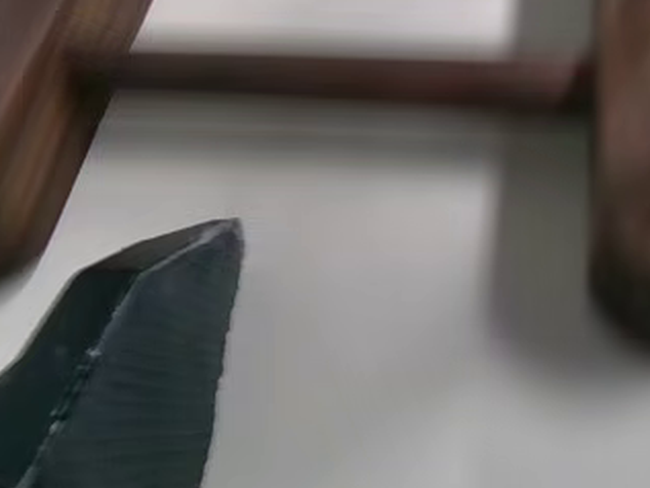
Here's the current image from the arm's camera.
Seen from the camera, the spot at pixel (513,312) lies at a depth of 97 mm.
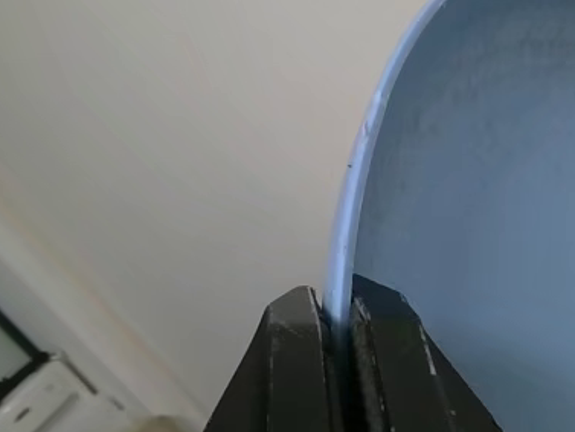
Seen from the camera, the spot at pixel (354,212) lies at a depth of 86 mm.
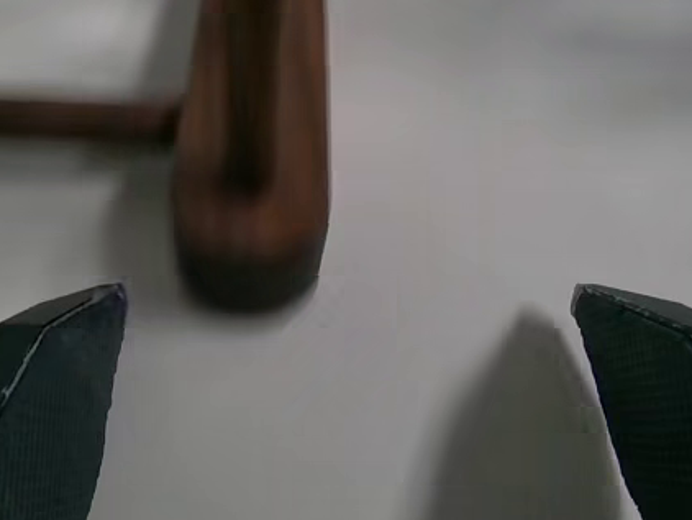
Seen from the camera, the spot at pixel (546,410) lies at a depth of 102 mm.
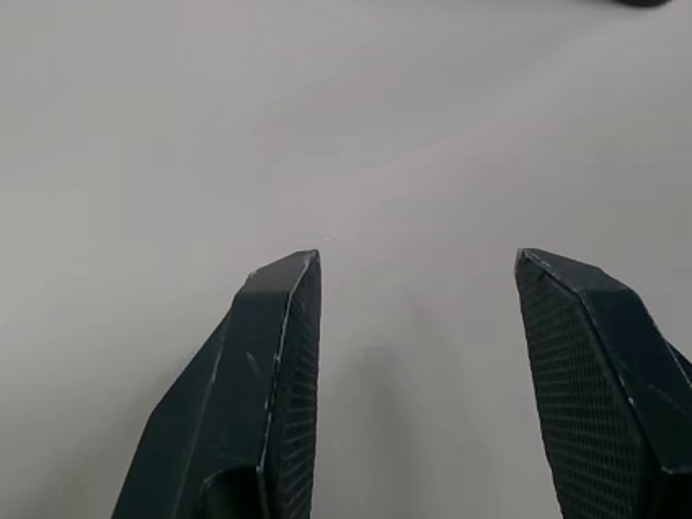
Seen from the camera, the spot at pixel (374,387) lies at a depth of 118 mm.
